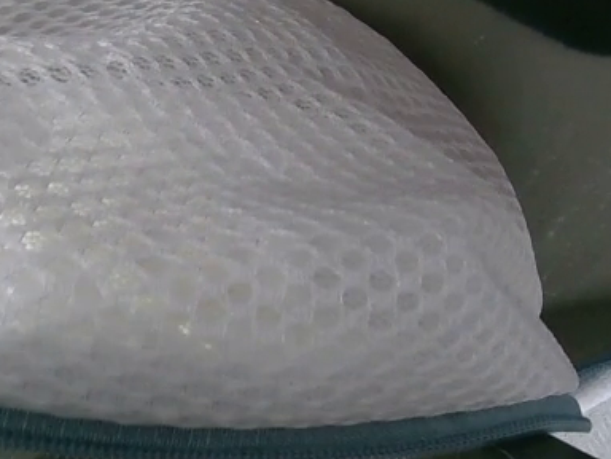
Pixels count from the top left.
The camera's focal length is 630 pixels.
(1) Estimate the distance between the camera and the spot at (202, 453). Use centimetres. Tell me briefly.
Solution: Estimated at 7.1cm.
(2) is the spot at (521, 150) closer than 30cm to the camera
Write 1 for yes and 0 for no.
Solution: 1
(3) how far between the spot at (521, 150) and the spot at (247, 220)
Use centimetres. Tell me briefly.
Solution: Straight line: 10.6cm.
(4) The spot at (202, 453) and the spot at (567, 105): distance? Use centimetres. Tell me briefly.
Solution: Approximately 13.0cm.
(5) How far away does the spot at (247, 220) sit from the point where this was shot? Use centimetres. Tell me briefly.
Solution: I'd estimate 8.0cm.
